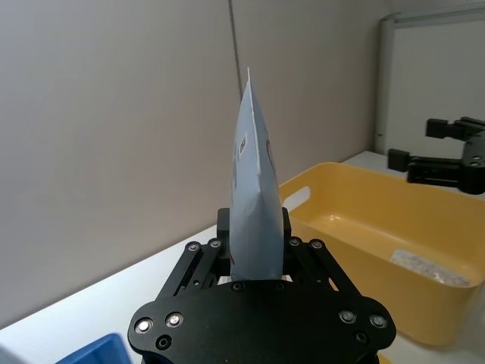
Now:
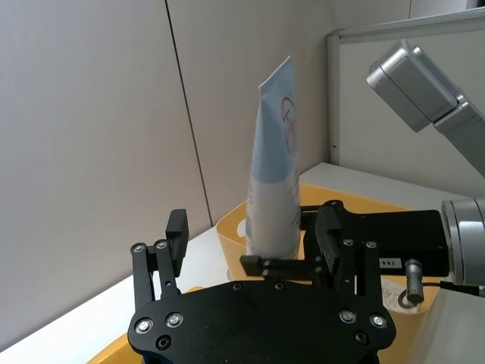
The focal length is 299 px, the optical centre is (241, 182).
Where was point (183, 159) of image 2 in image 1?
[233, 138]
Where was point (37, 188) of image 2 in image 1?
[109, 155]
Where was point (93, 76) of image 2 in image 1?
[161, 54]
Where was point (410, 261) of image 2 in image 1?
moved
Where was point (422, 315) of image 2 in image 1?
[473, 289]
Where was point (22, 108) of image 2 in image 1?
[101, 81]
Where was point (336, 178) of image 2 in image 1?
[381, 167]
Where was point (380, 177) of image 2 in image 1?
hidden
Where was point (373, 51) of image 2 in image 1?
[431, 35]
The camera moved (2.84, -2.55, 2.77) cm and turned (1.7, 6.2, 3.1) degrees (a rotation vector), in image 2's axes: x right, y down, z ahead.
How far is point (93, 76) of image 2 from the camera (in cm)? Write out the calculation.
Same point in image 1: (161, 54)
Lens distortion: small
With the camera's turn undone = (161, 54) rotated by (-1.7, -6.2, -3.1) degrees = (120, 65)
Disparity in x = 120 - 93 = 27 px
Pixels from centre = 120 - 241 = -121 px
Depth = (focal length · move right - pixels from centre · move ahead) / disparity = (299 · 2.84 - (-121) · 2.77) / 27 = (849.16 - (-335.17)) / 27 = 1184.33 / 27 = 43.9 cm
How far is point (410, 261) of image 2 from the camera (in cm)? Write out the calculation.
Same point in image 1: it moved, so can't triangulate
Depth ≈ 19.6 cm
